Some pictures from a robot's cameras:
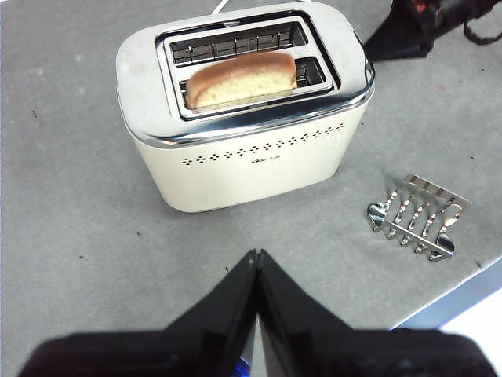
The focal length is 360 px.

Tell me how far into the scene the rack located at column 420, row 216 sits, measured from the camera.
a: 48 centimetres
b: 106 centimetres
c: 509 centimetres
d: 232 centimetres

a

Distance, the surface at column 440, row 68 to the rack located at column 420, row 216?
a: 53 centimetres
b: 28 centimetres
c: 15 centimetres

b

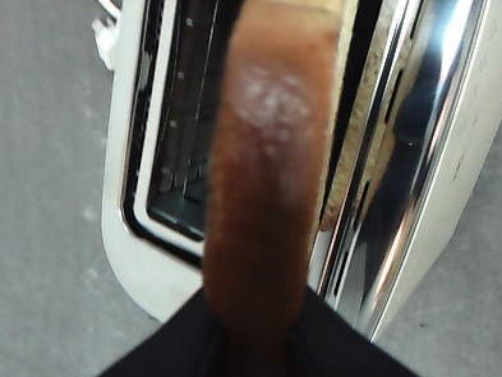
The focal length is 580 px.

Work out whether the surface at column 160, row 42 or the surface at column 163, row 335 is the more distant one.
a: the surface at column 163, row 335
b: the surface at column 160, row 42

b

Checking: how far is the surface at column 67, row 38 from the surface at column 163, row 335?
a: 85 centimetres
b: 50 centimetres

b

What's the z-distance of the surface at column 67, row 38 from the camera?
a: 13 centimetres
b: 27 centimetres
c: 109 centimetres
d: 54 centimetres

d

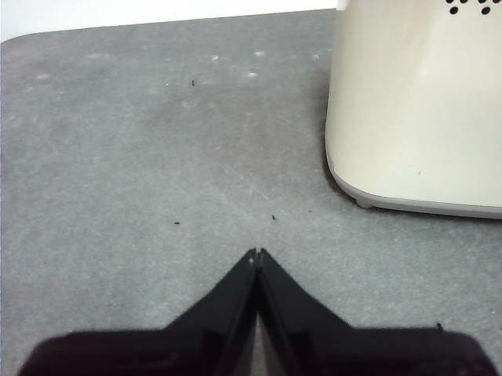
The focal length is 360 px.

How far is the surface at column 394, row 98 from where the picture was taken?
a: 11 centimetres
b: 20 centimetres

b

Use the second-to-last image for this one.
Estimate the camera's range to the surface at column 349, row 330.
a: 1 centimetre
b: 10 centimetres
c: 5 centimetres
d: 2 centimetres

b

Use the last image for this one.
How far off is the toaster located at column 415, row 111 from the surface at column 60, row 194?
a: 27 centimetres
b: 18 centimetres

a

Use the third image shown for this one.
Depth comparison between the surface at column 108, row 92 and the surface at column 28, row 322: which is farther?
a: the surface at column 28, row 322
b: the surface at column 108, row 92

b

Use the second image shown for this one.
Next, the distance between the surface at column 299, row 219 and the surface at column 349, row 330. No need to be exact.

2 centimetres.

